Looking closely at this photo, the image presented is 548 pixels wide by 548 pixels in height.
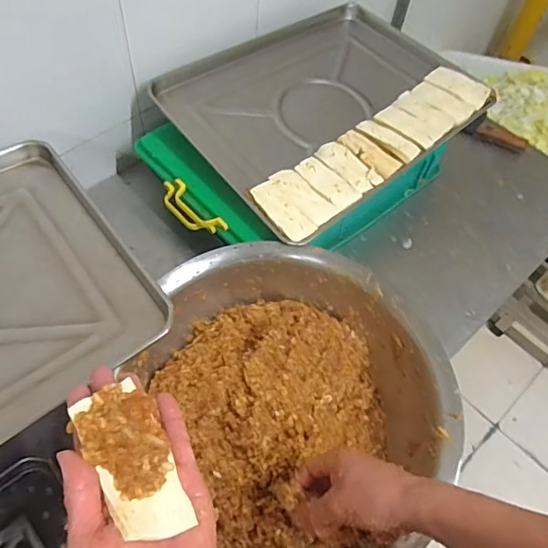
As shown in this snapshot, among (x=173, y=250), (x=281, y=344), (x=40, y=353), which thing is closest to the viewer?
(x=40, y=353)

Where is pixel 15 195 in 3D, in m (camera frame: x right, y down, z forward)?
(-0.384, -0.116, 0.736)

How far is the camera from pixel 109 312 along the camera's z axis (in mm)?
641

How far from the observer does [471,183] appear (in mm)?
1084

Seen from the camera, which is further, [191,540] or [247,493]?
[247,493]

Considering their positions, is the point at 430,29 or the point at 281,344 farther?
the point at 430,29

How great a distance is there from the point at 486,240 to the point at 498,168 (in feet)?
0.694

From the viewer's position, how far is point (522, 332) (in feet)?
5.602

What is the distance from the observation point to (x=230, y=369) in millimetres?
740

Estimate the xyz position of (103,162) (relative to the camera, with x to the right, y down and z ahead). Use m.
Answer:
(-0.340, -0.223, 0.992)

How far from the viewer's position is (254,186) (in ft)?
2.768

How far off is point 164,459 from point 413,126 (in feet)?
2.585

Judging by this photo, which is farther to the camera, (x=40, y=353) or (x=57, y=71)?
(x=57, y=71)

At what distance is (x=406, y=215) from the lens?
3.392 feet

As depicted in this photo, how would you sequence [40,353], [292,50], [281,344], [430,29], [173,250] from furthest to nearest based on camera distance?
[430,29] → [292,50] → [173,250] → [281,344] → [40,353]

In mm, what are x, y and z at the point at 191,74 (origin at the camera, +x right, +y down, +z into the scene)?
(-155, -373, 935)

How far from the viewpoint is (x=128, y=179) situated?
1.018 m

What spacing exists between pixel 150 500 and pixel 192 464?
1.87 inches

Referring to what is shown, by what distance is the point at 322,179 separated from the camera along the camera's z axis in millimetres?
861

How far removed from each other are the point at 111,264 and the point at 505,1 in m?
1.808

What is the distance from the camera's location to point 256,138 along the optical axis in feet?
2.986

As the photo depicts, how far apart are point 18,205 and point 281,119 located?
488 millimetres

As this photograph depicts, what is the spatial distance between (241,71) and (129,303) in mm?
562
